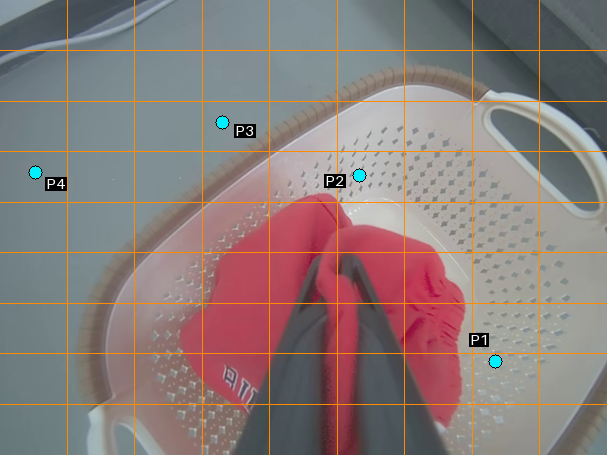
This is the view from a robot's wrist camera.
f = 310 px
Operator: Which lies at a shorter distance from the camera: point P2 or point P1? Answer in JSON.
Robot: {"estimate": "point P1"}
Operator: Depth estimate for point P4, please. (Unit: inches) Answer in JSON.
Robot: {"estimate_in": 14.1}
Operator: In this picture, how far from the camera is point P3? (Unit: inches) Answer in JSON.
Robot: {"estimate_in": 14.7}
